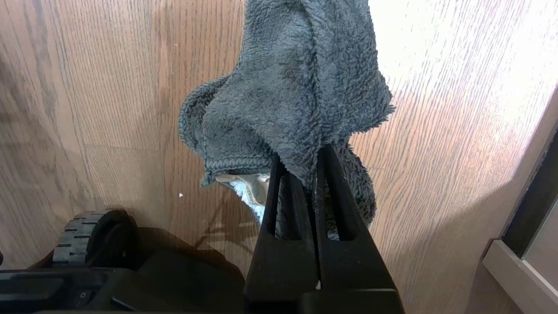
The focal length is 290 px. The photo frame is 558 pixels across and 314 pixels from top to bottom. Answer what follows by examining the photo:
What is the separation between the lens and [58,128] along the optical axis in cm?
48.5

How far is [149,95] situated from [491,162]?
1.800 ft

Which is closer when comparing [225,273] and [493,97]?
[493,97]

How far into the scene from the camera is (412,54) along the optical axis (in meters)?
0.409

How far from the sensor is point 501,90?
16.68 inches

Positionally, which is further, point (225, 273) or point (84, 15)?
point (225, 273)

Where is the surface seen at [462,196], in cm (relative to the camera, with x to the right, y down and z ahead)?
(30.8, 6.6, 49.3)

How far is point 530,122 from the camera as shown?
0.440 metres

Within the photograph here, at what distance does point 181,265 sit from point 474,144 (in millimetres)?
514

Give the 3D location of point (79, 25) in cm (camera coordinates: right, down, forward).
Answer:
(-28.4, -18.7, 42.0)

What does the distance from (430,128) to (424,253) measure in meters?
0.247

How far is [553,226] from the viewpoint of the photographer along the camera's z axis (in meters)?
0.426

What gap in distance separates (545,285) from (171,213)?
23.86 inches

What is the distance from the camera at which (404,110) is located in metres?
0.440

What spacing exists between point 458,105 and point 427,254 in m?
0.280

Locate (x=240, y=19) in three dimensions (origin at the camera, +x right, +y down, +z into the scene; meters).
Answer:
(-0.054, -0.187, 0.405)

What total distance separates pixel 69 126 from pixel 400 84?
52.5 cm

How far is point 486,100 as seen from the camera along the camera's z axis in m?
0.430

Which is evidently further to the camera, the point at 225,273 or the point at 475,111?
the point at 225,273

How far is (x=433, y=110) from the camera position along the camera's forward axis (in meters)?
0.439

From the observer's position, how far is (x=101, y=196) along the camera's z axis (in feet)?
1.751
